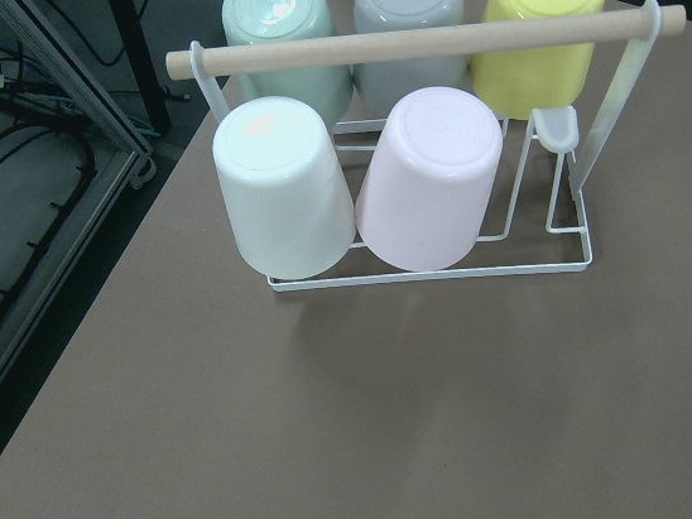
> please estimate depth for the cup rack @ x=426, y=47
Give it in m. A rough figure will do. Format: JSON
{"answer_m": 0.28}
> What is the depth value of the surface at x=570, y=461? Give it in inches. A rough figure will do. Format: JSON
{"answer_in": 14}
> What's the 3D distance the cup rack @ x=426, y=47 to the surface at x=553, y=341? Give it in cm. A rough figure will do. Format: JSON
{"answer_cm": 22}
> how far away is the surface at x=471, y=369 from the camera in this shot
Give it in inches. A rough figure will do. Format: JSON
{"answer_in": 16}
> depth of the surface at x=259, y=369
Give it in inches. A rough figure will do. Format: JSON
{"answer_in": 16}
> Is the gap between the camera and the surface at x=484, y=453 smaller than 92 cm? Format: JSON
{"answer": true}
